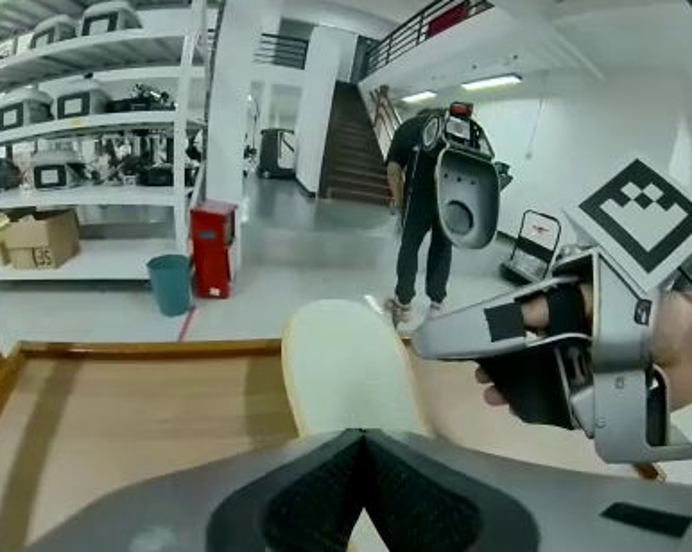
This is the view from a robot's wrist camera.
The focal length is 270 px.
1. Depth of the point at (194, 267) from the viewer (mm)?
1439 mm
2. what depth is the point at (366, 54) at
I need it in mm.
5910 mm
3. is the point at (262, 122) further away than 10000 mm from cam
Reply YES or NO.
NO
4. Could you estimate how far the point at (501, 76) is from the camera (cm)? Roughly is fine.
297 cm
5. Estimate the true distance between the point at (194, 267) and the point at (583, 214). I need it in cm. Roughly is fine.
165 cm
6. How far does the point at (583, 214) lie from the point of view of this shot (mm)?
111 mm
